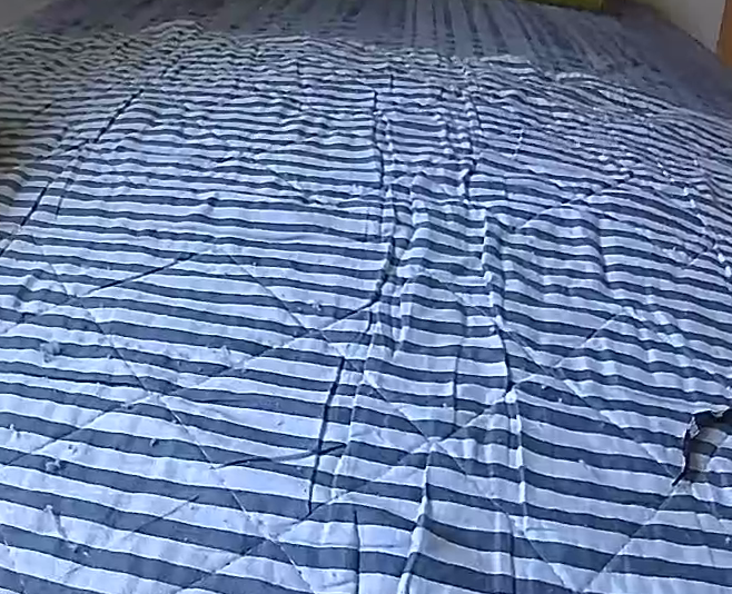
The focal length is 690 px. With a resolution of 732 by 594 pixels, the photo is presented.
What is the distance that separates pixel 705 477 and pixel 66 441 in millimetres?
328

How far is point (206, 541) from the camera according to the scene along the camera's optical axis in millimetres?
265

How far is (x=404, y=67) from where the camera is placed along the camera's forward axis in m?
0.827

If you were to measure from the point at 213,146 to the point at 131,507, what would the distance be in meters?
0.382

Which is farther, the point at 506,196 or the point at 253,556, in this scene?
the point at 506,196

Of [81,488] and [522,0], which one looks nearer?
[81,488]

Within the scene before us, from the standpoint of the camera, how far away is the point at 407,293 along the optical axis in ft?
1.388

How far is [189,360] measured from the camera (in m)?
0.355

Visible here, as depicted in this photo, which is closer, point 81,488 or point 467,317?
point 81,488

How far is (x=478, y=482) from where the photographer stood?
30.8cm

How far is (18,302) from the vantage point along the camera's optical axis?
0.389m

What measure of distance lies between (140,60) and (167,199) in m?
0.395

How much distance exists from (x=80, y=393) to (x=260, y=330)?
10.5cm

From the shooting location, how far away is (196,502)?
28.0cm

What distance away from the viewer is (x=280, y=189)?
51.9 cm

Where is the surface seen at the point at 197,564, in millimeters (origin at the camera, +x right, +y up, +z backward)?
(-65, -106, -255)

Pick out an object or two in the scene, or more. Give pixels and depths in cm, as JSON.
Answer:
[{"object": "striped bed", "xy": [247, 358], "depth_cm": 36.3}]

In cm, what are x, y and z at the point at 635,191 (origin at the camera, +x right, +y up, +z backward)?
(24.5, 10.1, -58.7)
